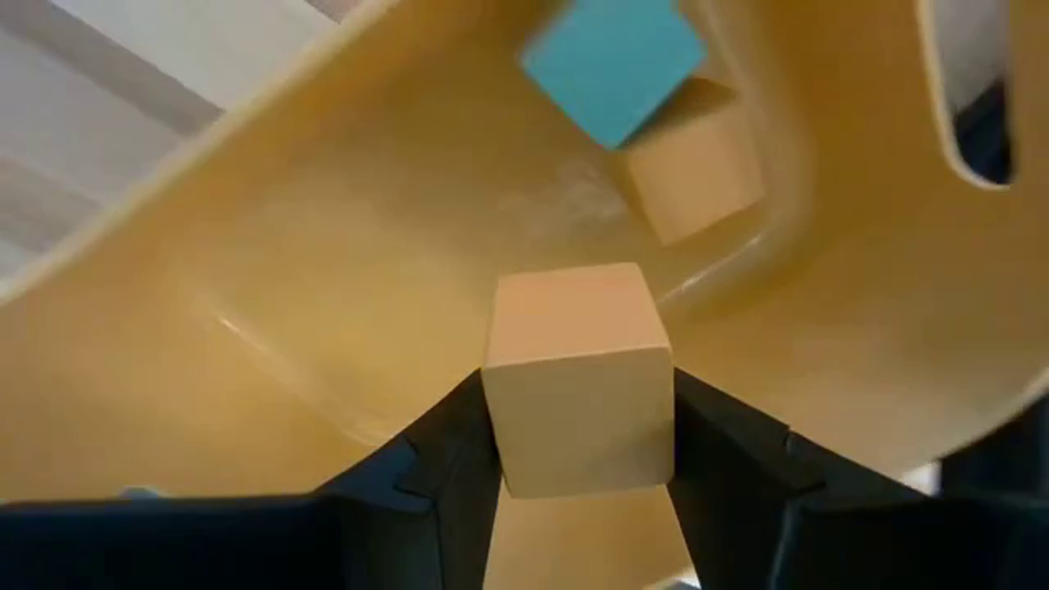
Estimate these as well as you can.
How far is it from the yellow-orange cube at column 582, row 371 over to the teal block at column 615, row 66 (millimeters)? ~69 mm
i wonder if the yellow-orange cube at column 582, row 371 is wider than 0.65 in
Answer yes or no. Yes.
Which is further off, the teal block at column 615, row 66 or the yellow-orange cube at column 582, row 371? The teal block is the farther one.
